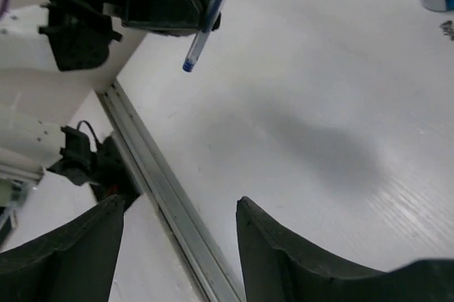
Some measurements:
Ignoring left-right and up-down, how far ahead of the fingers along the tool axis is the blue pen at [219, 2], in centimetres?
About 13.9 cm
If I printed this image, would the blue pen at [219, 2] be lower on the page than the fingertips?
No
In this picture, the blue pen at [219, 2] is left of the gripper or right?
Right
